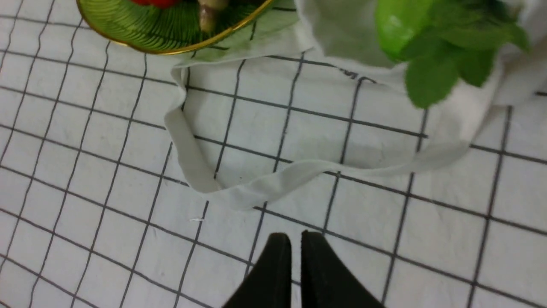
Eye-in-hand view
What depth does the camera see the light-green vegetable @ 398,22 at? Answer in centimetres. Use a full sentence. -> The camera sees the light-green vegetable @ 398,22 at a depth of 22.4 cm.
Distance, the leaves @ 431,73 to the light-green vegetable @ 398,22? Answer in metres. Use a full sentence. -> distance from the leaves @ 431,73 to the light-green vegetable @ 398,22 is roughly 0.044 m
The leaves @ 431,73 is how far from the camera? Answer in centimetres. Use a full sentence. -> From the viewpoint of this photo, the leaves @ 431,73 is 20.0 cm away.
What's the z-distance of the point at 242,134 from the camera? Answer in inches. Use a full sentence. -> Seen from the camera, the point at 242,134 lies at a depth of 12.1 in.
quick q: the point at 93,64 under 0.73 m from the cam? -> yes
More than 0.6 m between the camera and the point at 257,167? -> no
